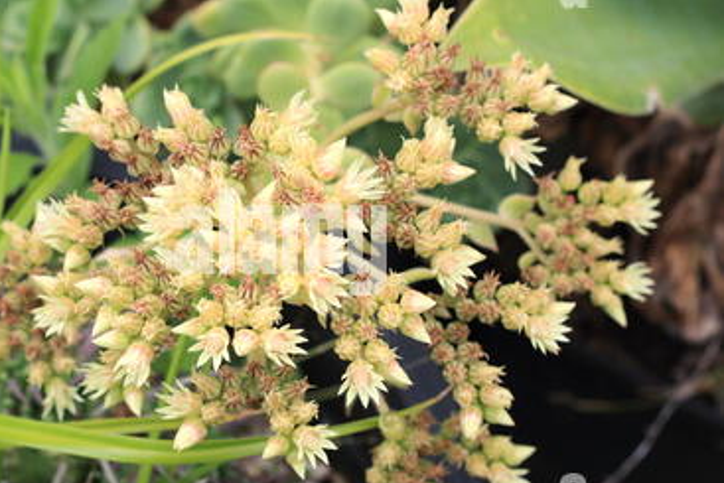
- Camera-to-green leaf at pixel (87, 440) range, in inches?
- approx. 11.9 inches
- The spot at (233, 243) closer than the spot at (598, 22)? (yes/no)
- yes
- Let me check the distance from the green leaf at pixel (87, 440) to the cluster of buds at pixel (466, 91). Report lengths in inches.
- approx. 3.9 inches
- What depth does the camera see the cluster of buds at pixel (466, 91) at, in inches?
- approx. 11.9 inches
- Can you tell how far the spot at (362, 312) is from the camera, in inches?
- approx. 11.1 inches
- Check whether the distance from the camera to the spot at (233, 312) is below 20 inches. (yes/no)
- yes
